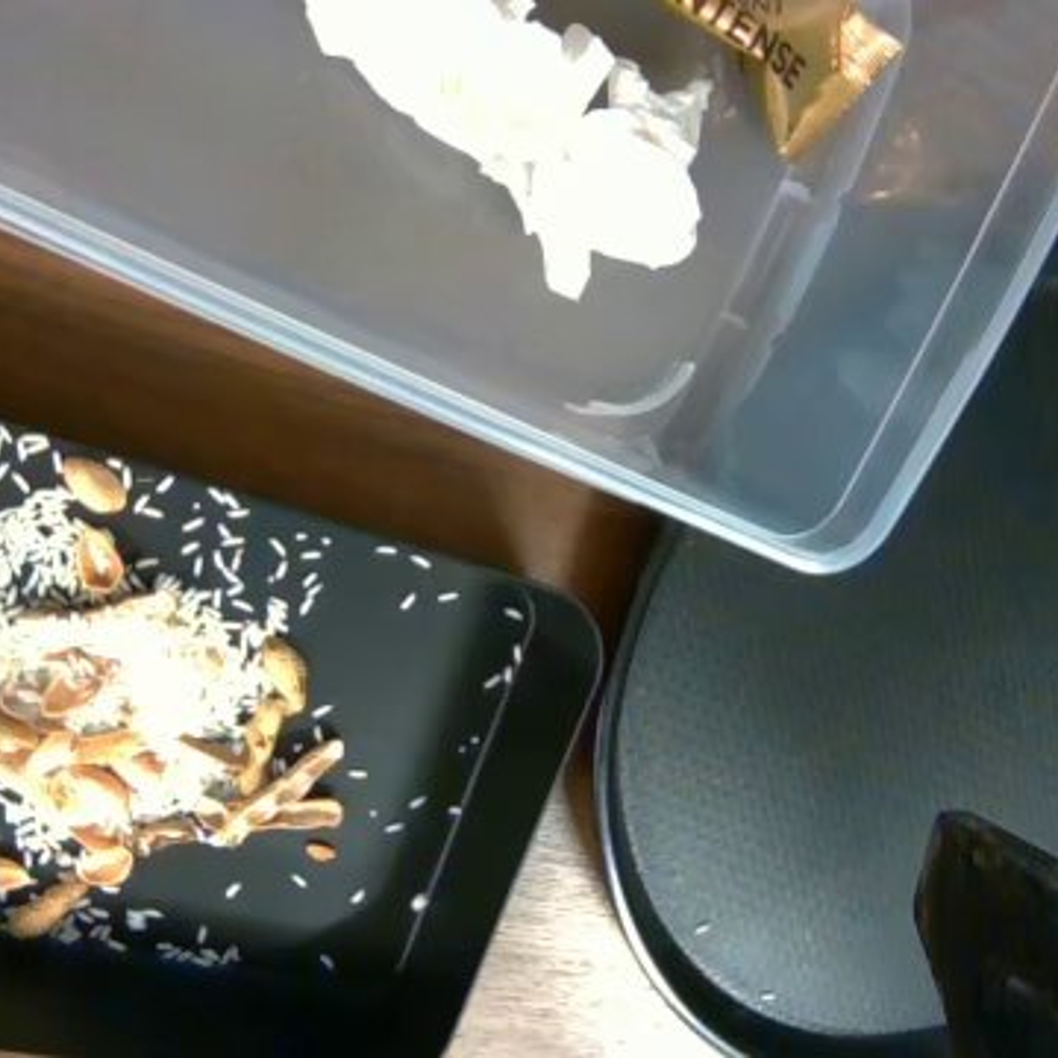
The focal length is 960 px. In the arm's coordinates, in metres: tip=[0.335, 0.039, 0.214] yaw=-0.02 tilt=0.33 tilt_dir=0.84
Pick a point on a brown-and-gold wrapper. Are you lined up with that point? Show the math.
Brown-and-gold wrapper: pixel (818, 48)
Spot straight below the gripper: (309, 490)
Gap right in the image ~ 0.148 m
Gap up in the image ~ 0.135 m
Image right, in the arm's axes = (cos(yaw), sin(yaw)) = (cos(-0.02), sin(-0.02)) = (1.000, -0.020)
Image up, in the arm's axes = (-sin(yaw), cos(yaw)) = (0.020, 1.000)
Move = gap right * image right + gap up * image up = 0.148 * (1.000, -0.020) + 0.135 * (0.020, 1.000) = (0.151, 0.132) m
Goal = tip + move = (0.335, 0.039) + (0.151, 0.132) = (0.486, 0.171) m
Distance to move = sqrt(0.151**2 + 0.132**2) = 0.201 m
Lined up (within 0.02 m)? 0.201 >= 0.02, so no
